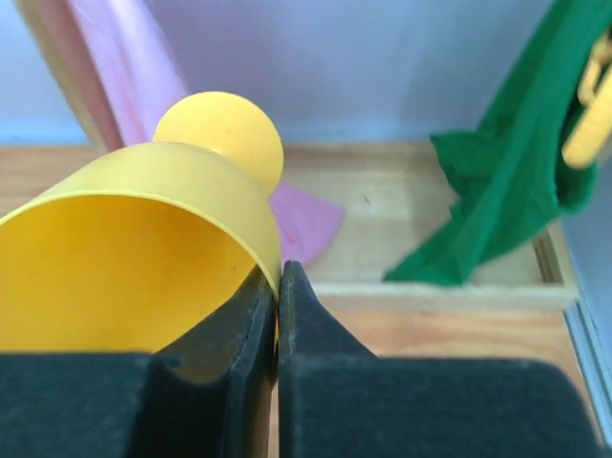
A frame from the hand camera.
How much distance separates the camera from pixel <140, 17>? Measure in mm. Approximately 243 mm
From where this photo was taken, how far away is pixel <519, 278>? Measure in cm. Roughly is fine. Approximately 63 cm
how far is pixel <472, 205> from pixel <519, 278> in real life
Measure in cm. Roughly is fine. Approximately 11 cm
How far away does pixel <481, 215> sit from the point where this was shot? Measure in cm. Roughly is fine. Approximately 46 cm
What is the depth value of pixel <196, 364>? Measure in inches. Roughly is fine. Approximately 3 in
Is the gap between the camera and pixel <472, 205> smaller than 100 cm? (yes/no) Yes
